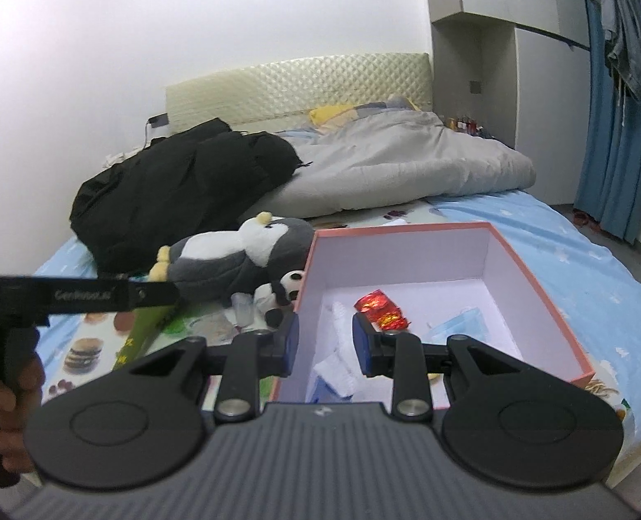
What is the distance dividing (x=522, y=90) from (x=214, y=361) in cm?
203.7

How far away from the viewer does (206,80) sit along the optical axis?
1719 mm

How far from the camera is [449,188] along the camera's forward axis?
0.812 metres

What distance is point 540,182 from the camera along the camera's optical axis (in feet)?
5.461

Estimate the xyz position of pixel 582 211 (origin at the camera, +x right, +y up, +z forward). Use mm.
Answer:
(2019, 348, 1700)

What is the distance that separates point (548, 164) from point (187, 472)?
2312 mm

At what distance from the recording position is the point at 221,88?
1.750 m

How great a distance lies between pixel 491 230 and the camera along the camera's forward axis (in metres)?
0.467

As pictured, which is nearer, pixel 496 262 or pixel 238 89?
pixel 496 262

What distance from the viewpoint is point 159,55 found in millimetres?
1636

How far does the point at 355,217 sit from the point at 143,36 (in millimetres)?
2221

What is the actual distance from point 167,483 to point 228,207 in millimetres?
695

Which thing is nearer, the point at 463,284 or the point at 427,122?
the point at 463,284

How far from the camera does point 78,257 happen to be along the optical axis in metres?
0.792

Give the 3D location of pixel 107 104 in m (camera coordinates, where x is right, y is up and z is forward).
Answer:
(-1.603, 1.141, 1.660)

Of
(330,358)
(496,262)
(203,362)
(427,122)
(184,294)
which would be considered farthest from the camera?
(427,122)

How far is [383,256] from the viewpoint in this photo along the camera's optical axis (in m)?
0.528

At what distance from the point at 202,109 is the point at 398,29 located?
1.467 meters

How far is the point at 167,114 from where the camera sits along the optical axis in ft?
5.962

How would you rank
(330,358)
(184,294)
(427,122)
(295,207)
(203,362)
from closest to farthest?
(203,362) < (330,358) < (184,294) < (295,207) < (427,122)

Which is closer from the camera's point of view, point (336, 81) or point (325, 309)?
point (325, 309)

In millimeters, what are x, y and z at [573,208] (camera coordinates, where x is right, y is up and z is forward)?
(1979, 374, 1766)

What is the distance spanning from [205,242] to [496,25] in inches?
79.62
